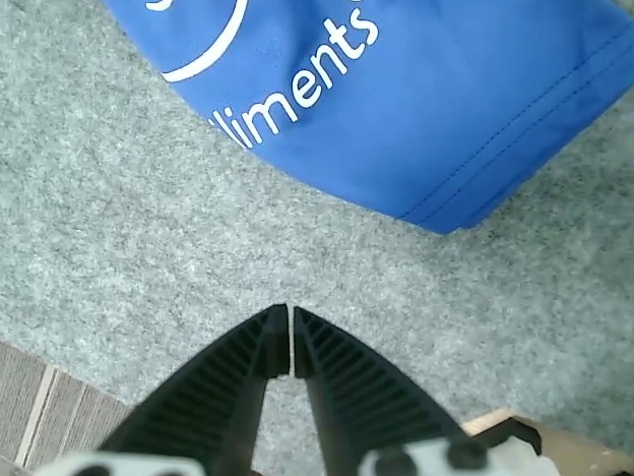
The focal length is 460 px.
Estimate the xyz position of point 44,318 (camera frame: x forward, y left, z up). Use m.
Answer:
(0.232, 0.138, -0.041)

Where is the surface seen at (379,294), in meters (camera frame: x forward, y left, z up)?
(0.202, -0.028, -0.025)

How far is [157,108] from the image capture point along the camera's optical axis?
0.201 m

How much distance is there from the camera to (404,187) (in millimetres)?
180

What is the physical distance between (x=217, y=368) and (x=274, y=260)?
0.348ft

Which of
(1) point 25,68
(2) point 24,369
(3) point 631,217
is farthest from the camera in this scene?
(2) point 24,369

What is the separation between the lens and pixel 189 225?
210 millimetres

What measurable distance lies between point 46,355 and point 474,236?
0.717ft

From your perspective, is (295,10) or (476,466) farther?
(295,10)

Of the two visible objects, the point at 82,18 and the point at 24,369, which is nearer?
the point at 82,18

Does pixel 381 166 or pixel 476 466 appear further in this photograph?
pixel 381 166

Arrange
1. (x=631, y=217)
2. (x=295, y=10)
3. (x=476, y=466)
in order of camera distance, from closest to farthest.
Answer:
1. (x=476, y=466)
2. (x=295, y=10)
3. (x=631, y=217)

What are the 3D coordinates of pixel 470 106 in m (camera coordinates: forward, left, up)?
(0.175, -0.059, 0.050)

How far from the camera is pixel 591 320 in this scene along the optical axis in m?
0.188

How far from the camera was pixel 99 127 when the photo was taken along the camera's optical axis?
8.14 inches

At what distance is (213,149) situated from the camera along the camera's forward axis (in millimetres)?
201

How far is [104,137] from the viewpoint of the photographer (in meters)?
0.207

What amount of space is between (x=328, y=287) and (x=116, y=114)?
0.122 metres

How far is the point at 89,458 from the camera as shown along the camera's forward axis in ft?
0.239

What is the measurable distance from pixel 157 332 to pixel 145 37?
5.20 inches

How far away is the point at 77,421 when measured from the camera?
3.478 feet

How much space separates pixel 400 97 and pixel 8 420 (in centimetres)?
127.8

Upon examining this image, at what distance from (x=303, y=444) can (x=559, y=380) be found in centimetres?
12.0
